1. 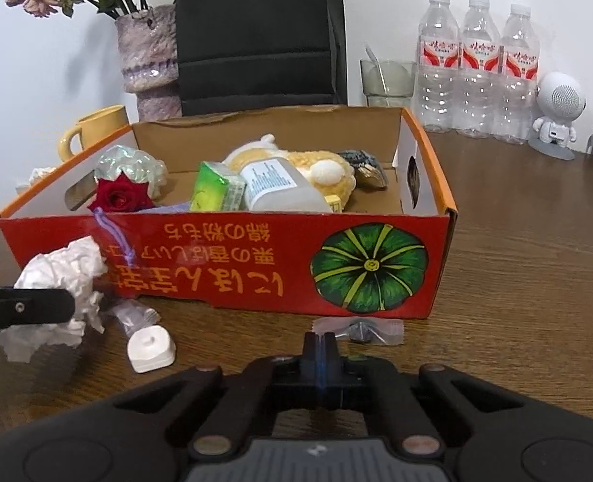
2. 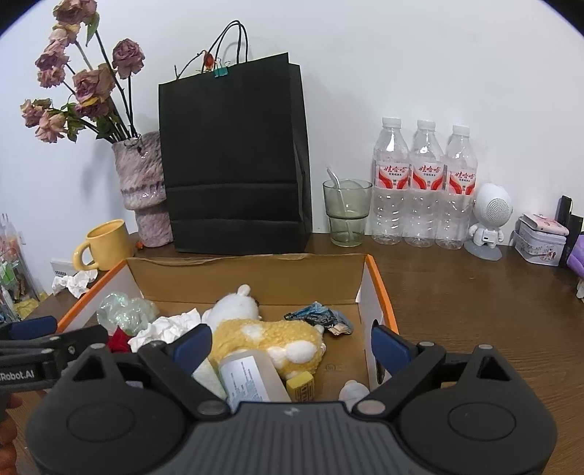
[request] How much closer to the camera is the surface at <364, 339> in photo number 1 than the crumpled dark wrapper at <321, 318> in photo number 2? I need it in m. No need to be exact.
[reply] 0.07
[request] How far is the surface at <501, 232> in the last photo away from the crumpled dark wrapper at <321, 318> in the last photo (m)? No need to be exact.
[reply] 0.42
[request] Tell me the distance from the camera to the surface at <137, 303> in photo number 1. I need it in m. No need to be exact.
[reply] 0.21
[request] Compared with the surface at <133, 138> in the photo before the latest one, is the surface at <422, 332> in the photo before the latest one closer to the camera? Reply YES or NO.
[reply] YES
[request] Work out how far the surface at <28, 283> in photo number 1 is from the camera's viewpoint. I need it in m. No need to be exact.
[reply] 0.15
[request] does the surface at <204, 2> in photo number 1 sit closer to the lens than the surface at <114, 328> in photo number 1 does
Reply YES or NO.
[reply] NO
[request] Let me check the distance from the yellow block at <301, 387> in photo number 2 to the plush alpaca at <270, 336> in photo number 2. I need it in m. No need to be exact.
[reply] 0.05
